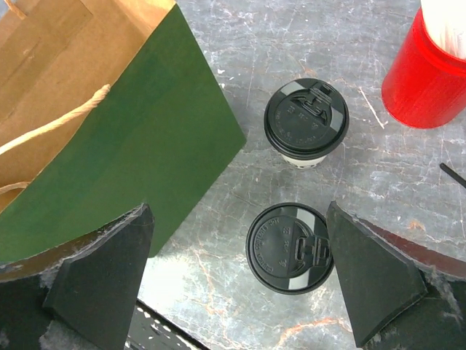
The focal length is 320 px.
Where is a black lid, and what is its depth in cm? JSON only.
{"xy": [287, 240], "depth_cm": 30.5}
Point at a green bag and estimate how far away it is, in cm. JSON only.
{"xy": [148, 151], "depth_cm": 27.5}
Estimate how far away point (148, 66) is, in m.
0.214
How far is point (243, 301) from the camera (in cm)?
41.1
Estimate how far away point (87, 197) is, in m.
0.245
